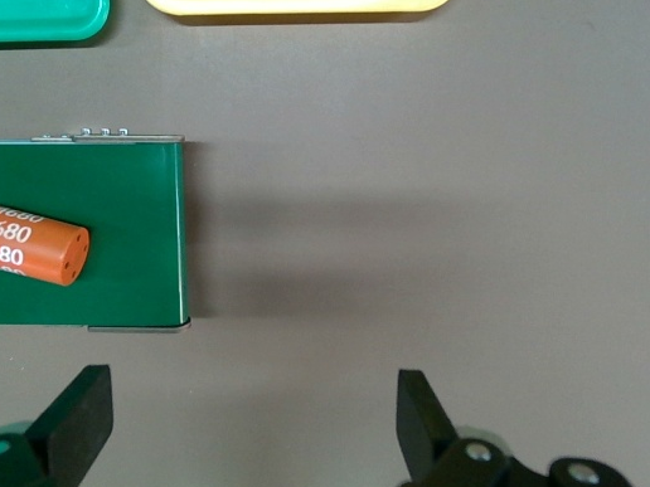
<question>If the camera pans left, will the green tray located at <110, 183> drift toward the middle of the frame?
A. no
B. yes</question>
<answer>B.</answer>
<question>To drag the green tray located at <110, 183> away from the centre of the photo, which way should it be pulled, left or right?
A. right
B. left</question>
<answer>B.</answer>
<question>Which side of the gripper, from the camera's view, would an incorrect description put the orange cylinder located at <18, 242> on, left or right?
A. left
B. right</question>
<answer>B.</answer>
<question>With col = 1 - int(2 * x / width), which index would the orange cylinder located at <18, 242> get, column 0 or column 1?
A. column 0
B. column 1</question>
<answer>B.</answer>
